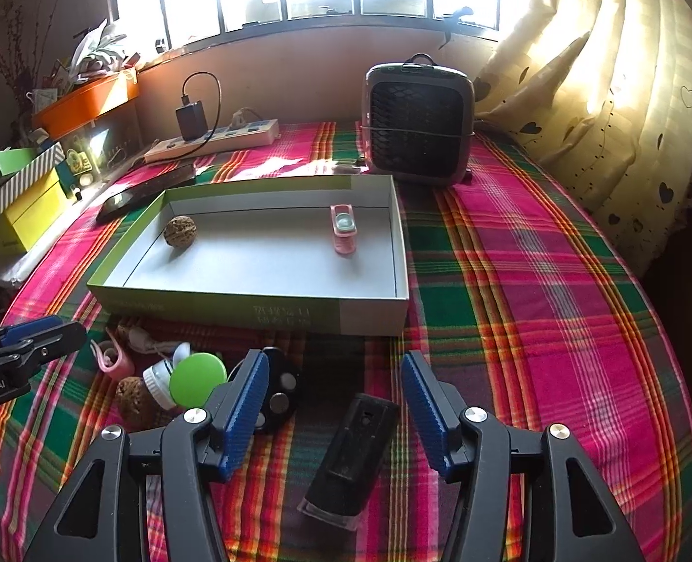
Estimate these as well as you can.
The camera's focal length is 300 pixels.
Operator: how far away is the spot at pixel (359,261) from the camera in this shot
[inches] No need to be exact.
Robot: 9in.
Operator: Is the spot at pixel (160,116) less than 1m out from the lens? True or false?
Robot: True.
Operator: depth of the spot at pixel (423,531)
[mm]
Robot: 102mm.
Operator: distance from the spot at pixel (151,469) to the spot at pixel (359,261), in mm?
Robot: 195mm.
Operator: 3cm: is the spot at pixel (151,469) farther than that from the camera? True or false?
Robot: True.
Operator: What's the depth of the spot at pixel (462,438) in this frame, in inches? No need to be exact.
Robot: 3in.
